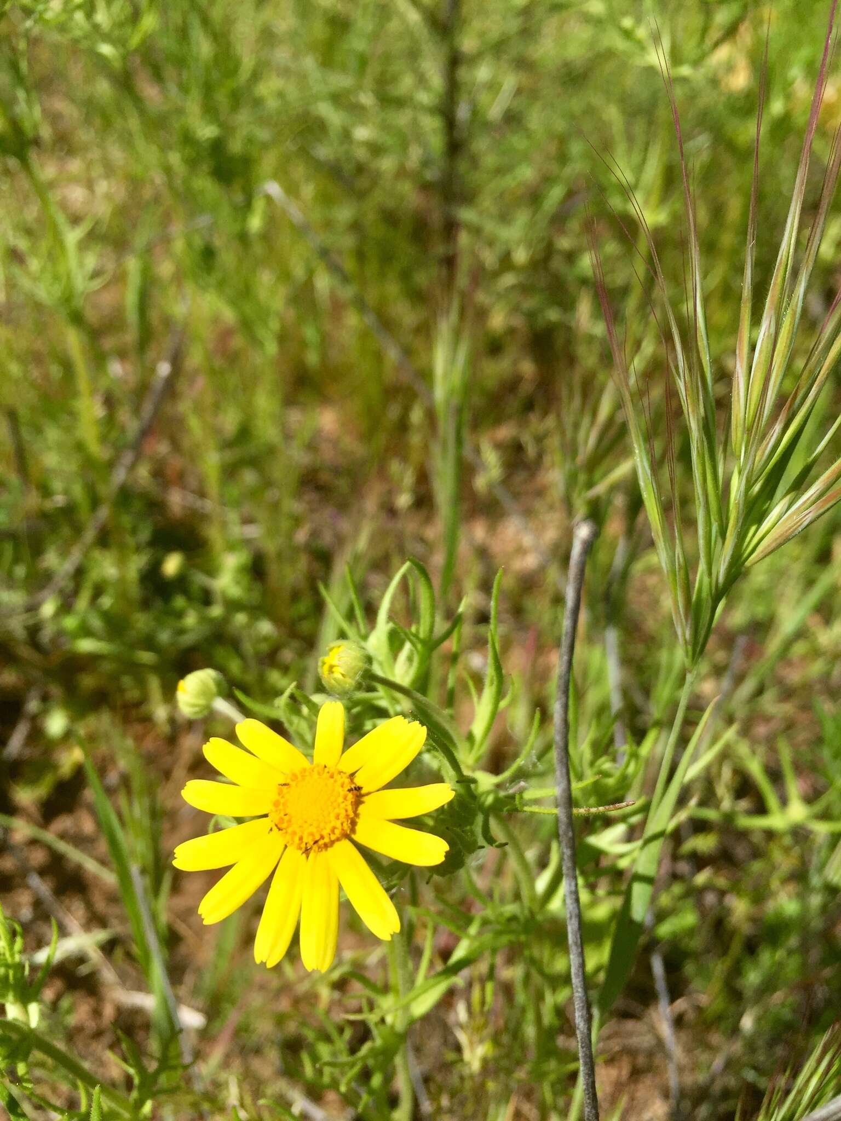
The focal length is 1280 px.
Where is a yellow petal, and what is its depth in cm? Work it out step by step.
Location: (281, 909)
Edges: (266, 966), (296, 849)
Size in the image = √((296 - 266)² + (966 - 849)²) = 121 px
Real size ≈ 1.4 cm
Distance = focal length × real size / size in the image = 1280 × 1.4 / 121 = 14.8 cm
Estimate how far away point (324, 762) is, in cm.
14.9
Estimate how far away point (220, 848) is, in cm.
14.9
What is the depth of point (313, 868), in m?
0.148
